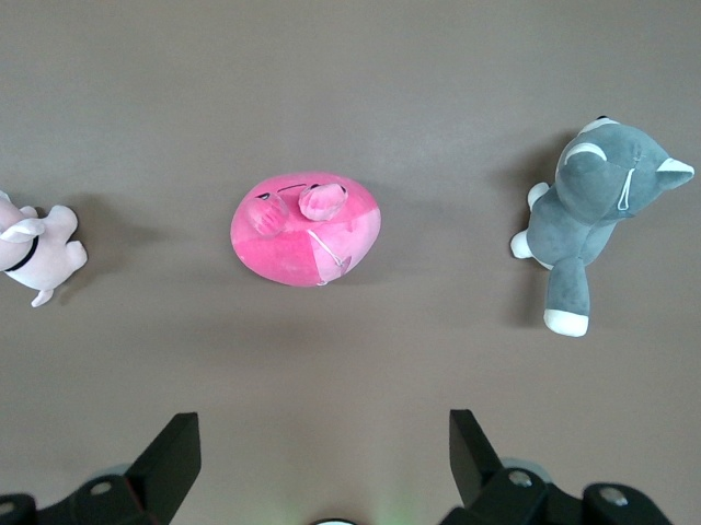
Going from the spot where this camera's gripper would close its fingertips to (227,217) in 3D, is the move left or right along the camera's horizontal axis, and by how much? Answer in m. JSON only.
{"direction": "left", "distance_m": 0.175}

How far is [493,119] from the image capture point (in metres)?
0.600

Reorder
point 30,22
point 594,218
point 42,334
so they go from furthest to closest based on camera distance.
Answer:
point 42,334, point 30,22, point 594,218

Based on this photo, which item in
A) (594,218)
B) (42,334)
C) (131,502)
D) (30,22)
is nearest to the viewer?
(131,502)

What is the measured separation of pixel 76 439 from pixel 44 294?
0.252 metres

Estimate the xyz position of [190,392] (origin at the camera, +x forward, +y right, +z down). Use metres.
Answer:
(0.669, -0.258, 0.203)

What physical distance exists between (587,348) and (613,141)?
0.333m

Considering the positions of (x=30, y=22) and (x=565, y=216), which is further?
(x=30, y=22)

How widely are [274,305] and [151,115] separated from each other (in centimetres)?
32.8

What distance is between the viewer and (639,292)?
63.6 cm

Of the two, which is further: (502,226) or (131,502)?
(502,226)

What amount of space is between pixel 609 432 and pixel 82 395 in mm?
845

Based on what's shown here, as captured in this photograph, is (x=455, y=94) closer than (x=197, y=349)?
Yes

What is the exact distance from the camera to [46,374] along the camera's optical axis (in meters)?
0.667

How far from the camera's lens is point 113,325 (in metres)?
0.653

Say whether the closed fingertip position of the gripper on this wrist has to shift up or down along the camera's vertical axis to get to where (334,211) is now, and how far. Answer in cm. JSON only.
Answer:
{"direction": "up", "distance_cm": 11.5}

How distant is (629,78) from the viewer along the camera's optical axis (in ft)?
1.932

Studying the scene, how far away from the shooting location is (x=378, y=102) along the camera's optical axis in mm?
599

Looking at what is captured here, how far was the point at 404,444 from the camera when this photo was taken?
679 mm

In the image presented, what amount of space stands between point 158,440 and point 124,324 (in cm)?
60.4

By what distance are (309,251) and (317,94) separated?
0.250m

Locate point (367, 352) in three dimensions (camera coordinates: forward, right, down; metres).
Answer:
(0.656, 0.022, 0.137)

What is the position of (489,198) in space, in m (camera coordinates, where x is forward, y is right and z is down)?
(0.618, 0.198, -0.096)

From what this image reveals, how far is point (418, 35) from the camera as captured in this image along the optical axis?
0.585 m

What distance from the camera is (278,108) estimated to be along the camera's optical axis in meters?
0.602

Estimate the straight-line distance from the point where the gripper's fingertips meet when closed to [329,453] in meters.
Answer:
0.575

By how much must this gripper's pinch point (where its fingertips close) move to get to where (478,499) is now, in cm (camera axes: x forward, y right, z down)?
(-6.3, 4.1, -0.3)
